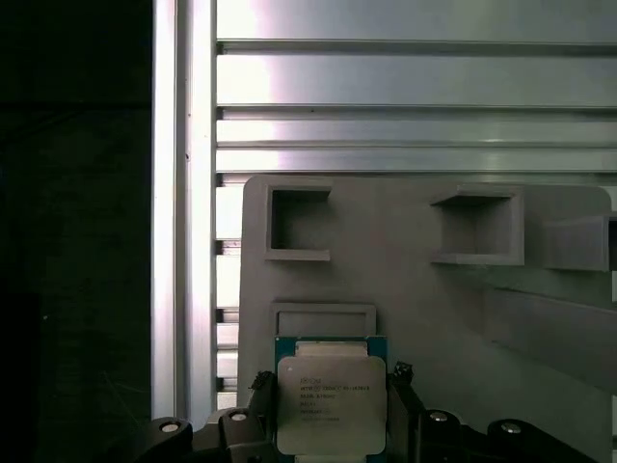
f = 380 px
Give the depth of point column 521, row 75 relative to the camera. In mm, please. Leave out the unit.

232

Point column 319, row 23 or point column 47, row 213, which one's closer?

point column 319, row 23

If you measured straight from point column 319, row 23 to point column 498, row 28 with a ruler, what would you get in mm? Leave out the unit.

110

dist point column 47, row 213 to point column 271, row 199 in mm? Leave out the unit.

1122

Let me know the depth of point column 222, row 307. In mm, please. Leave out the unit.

224

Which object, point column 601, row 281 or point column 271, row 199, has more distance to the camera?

point column 601, row 281

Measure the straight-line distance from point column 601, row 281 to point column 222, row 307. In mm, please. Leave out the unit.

225

